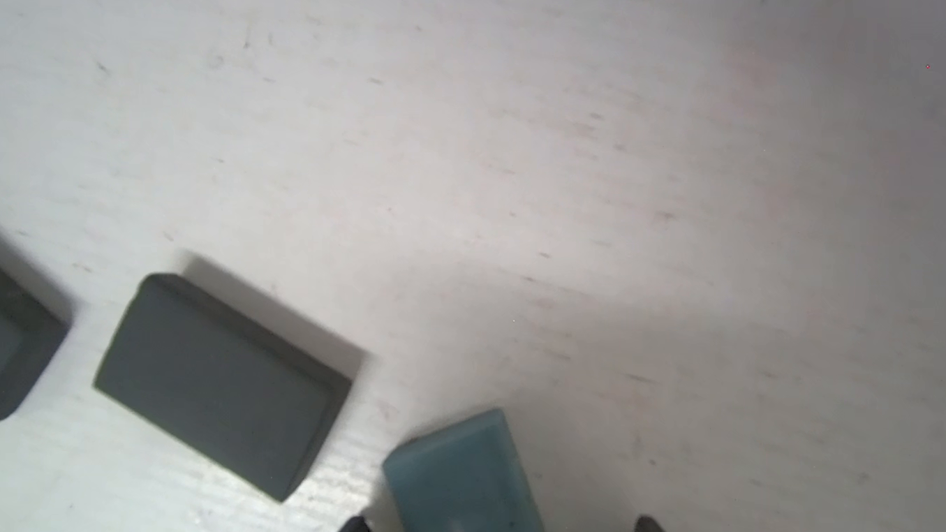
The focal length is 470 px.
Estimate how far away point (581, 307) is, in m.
0.10
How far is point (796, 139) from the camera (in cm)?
9.2
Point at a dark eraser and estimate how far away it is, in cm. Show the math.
Location: (200, 369)
Edge pixels: (120, 323), (321, 444)
Apparent span = sqrt((321 - 120)**2 + (444 - 323)**2) = 235 px
Real span ~ 4.4 cm
Distance = focal length * real span / apparent span = 470 * 4.4 / 235 = 8.8 cm
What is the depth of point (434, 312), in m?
0.10
